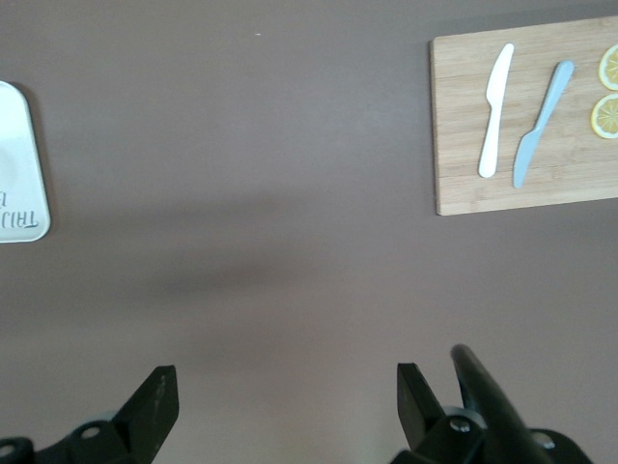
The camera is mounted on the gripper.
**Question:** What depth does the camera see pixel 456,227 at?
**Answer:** approx. 54.7 cm

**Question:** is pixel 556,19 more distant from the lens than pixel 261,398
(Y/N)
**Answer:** N

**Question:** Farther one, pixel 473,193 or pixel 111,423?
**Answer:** pixel 473,193

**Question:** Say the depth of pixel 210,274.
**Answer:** approx. 56.0 cm

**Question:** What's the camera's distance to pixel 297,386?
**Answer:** approx. 60.1 cm

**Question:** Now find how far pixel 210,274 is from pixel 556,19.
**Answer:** approx. 59.1 cm

